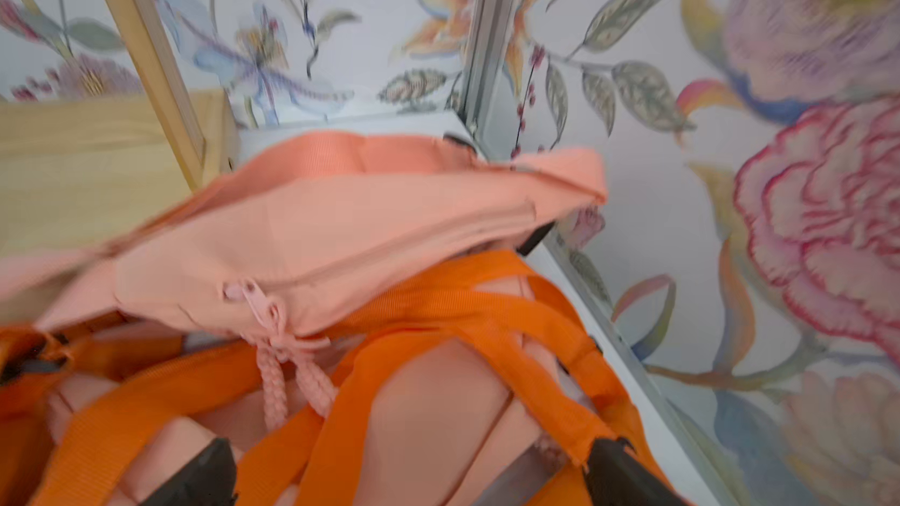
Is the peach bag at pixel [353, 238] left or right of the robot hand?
Hmm, left.
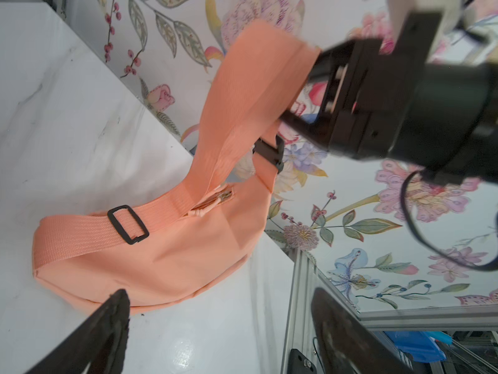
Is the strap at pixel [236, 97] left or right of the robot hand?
Hmm, right.
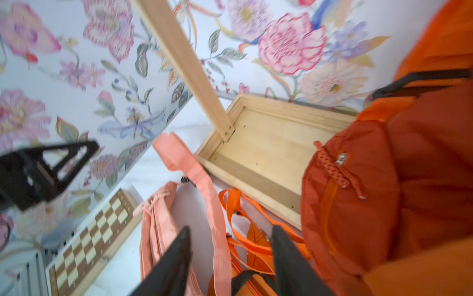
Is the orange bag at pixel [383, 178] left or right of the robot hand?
Hmm, right.
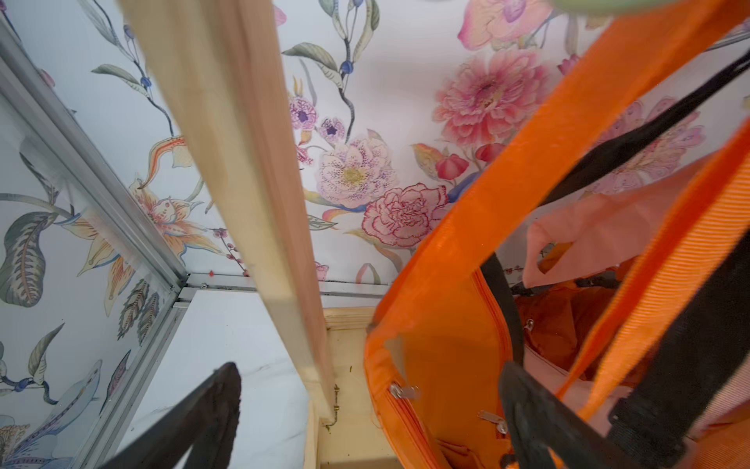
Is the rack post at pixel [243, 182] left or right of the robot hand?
Hmm, left.
